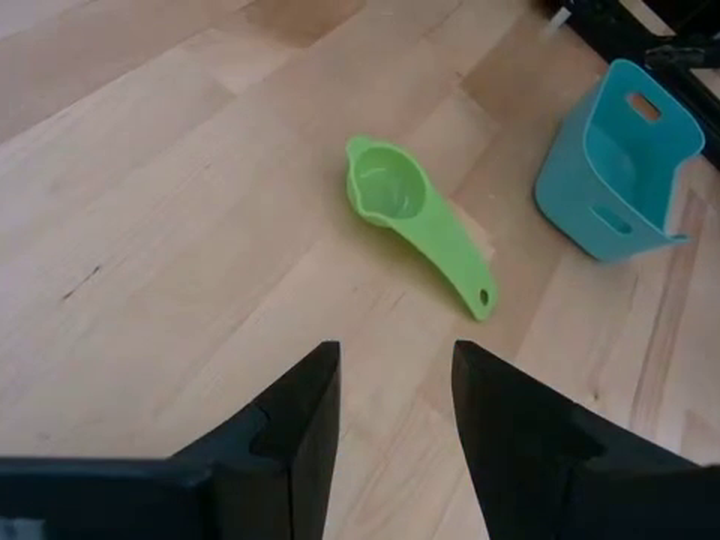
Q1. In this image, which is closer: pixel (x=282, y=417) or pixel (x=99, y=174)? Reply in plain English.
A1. When pixel (x=282, y=417) and pixel (x=99, y=174) are compared by distance to the camera, the closer is pixel (x=282, y=417).

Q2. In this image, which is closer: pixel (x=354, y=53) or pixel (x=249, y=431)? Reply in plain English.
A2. When pixel (x=354, y=53) and pixel (x=249, y=431) are compared by distance to the camera, the closer is pixel (x=249, y=431).

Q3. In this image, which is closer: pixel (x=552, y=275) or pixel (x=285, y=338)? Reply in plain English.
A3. When pixel (x=552, y=275) and pixel (x=285, y=338) are compared by distance to the camera, the closer is pixel (x=285, y=338).

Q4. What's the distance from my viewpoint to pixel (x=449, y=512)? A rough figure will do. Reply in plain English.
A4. From the lens, pixel (x=449, y=512) is about 25cm away.

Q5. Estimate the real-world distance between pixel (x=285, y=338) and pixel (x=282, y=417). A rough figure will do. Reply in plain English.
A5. The distance of pixel (x=285, y=338) from pixel (x=282, y=417) is about 18cm.

